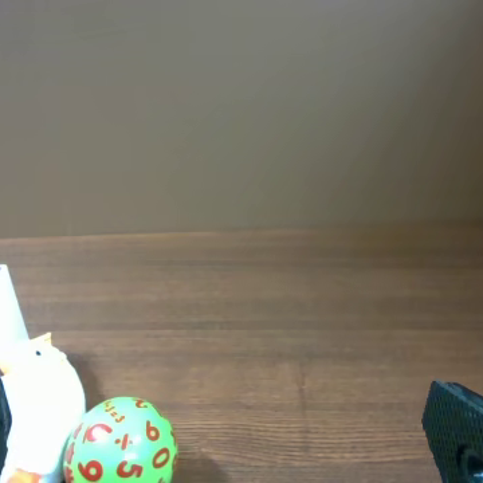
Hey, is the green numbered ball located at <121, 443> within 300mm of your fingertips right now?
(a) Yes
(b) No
(a)
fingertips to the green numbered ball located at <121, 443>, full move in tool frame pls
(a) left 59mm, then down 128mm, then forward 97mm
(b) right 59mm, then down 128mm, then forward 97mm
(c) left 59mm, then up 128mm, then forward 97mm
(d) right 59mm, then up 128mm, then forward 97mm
(a)
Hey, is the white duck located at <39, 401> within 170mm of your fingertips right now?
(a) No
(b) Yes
(a)
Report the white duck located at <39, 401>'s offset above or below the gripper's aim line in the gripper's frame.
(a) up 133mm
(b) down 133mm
(b)
